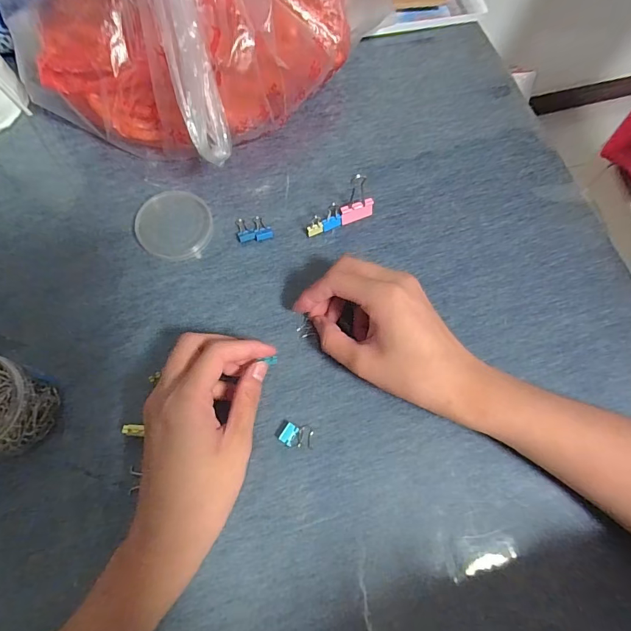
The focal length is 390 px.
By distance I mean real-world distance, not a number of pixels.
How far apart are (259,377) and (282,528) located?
0.111 meters

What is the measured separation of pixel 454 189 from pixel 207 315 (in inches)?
10.83

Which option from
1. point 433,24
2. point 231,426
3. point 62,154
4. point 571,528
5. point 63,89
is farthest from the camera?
point 433,24

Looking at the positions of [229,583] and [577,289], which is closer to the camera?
[229,583]

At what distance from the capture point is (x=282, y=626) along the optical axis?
0.267 metres

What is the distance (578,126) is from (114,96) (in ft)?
5.349

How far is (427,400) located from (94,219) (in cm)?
33.7

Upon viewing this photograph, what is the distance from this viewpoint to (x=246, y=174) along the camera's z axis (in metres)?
0.396

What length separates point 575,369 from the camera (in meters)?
0.342

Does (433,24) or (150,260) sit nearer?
(150,260)

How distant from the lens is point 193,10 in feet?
0.962

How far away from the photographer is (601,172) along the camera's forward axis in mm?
915

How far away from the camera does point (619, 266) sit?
376 millimetres

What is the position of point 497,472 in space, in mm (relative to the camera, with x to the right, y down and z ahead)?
(144, 124, 309)

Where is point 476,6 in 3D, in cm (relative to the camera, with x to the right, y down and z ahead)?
(20.0, -38.3, 48.7)

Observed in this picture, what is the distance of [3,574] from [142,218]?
290mm

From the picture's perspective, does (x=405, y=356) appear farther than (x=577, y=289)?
No

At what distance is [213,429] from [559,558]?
27.4cm

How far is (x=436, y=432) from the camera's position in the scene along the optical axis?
1.040ft

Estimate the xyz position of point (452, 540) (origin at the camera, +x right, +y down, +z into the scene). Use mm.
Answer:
(102, 167, 292)

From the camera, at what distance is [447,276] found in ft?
1.199

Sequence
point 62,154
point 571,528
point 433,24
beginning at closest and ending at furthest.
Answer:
point 571,528, point 62,154, point 433,24

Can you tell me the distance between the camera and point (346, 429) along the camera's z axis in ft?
1.033
